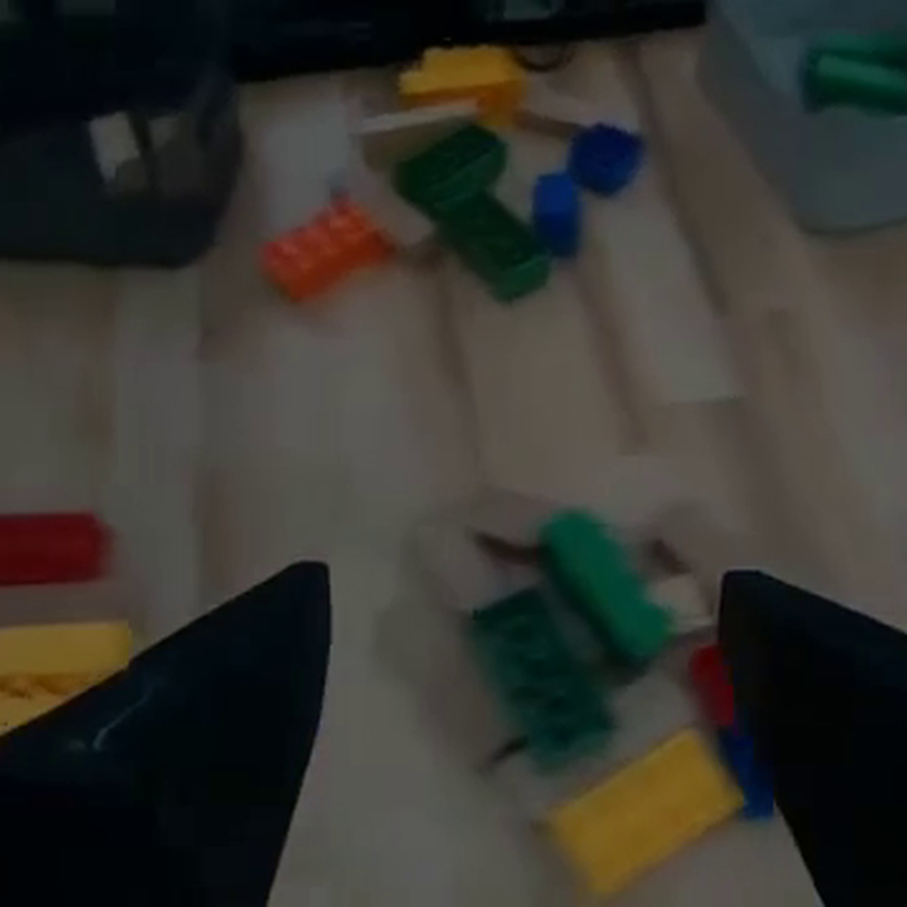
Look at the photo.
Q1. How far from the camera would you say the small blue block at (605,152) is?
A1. 47.5 cm

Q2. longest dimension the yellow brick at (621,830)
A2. 6.4 cm

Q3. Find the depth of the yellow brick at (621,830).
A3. 29.3 cm

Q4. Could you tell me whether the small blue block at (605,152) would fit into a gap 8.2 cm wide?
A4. Yes

